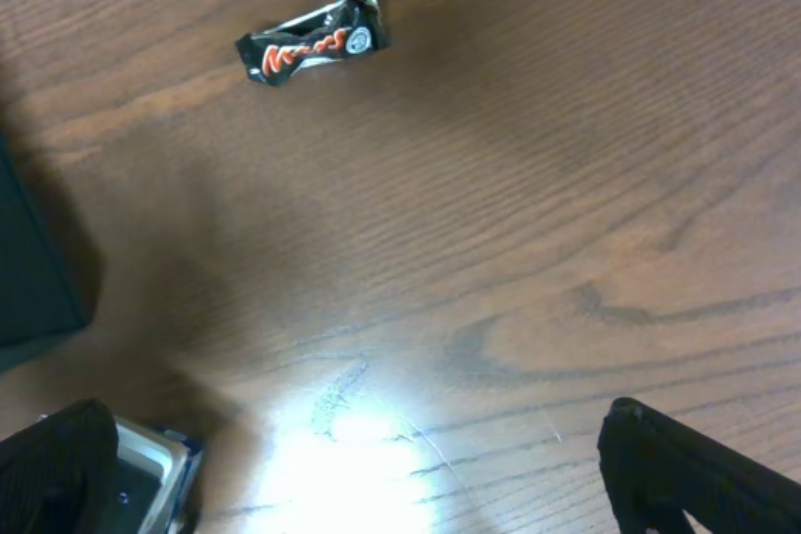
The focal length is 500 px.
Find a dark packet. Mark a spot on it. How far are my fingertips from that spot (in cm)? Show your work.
Where the fingertips would meet: pixel (354, 438), depth: about 9.5 cm
Dark packet: pixel (338, 32), depth: about 26.8 cm
Forward = object depth - fingertip depth = 26.8 - 9.5 = 17.3 cm
Right of the fingertips: about -0.9 cm
Down from the fingertips: about -15.5 cm
Total distance = sqrt(forward^2 + right^2 + down^2) = sqrt(17.3^2 + (-0.9)^2 + (-15.5)^2) = 23.2 cm
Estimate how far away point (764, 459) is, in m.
0.27
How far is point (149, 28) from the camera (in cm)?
30.7
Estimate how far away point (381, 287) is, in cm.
29.1
